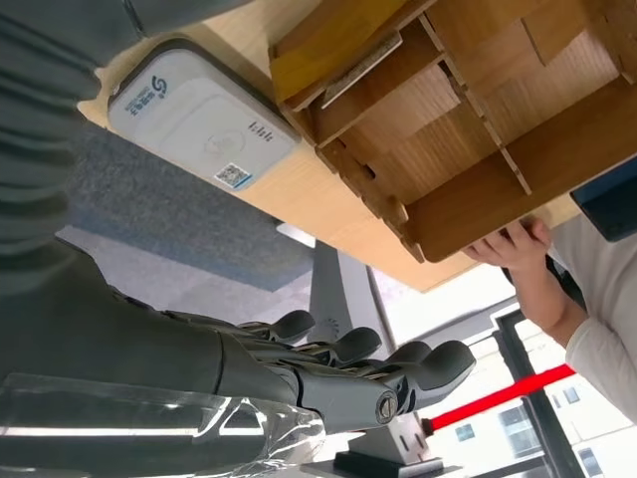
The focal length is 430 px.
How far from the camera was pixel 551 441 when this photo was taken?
9.348ft

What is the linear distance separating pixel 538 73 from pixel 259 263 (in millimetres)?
1711

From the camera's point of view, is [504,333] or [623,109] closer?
[623,109]

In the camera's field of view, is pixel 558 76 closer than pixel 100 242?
Yes

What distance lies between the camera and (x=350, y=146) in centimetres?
31.8

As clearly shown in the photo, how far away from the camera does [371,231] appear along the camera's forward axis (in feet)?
1.72

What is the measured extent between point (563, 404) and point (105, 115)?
359.0cm

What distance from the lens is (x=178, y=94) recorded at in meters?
0.28

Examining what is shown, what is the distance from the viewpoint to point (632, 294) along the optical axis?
721 mm

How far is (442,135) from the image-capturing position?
312mm

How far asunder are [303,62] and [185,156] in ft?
0.38

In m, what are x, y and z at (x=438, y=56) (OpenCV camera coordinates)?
(0.068, -0.102, 0.235)

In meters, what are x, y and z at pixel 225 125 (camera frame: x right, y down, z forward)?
(-0.064, -0.079, 0.308)

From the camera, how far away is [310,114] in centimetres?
28.7

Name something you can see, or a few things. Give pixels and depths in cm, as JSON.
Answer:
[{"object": "white card reader", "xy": [202, 124], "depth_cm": 30.3}]

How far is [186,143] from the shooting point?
313 millimetres

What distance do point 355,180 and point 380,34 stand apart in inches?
3.91

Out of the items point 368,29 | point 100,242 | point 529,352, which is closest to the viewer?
point 368,29
